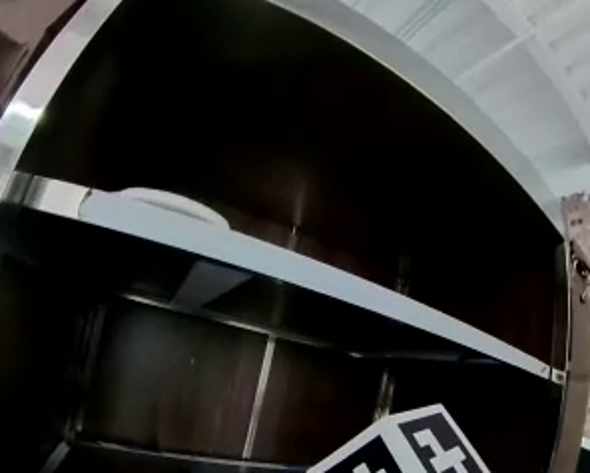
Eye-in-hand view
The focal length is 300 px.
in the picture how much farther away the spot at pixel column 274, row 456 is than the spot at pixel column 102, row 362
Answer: 8.0 centimetres
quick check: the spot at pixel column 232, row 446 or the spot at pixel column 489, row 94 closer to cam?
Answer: the spot at pixel column 232, row 446
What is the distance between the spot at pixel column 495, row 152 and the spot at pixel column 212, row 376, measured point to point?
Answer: 60.2 centimetres
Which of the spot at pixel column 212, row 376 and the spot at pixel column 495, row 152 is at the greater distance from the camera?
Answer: the spot at pixel column 212, row 376
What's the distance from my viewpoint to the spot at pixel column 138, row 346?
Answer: 49.1 centimetres
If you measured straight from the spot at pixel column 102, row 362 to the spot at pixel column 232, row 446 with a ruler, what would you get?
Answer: 31.8 centimetres
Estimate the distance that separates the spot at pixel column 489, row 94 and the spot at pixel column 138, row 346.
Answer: 282.2 centimetres
